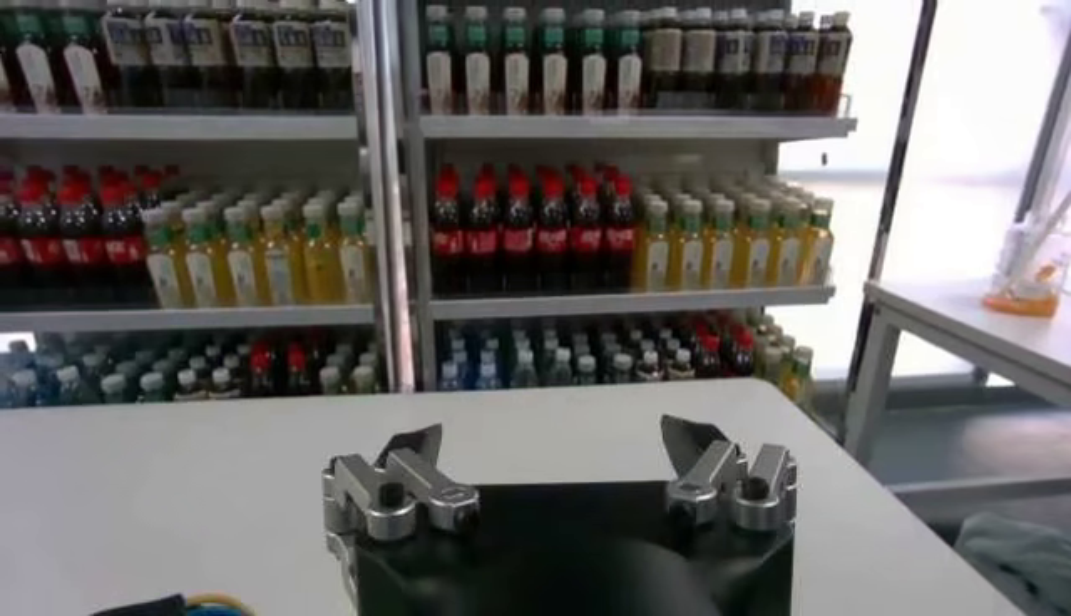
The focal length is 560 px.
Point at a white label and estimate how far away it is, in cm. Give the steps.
Location: (519, 59)
Edge pixels: (517, 54), (517, 114)
Apparent size = 114 - 54 = 60 px
True size ~ 10.9 cm
Distance from the camera = focal length * true size / apparent size = 560 * 10.9 / 60 = 101.7 cm
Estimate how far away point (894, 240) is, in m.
1.85
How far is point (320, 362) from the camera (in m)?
1.21
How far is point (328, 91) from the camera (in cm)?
104.8
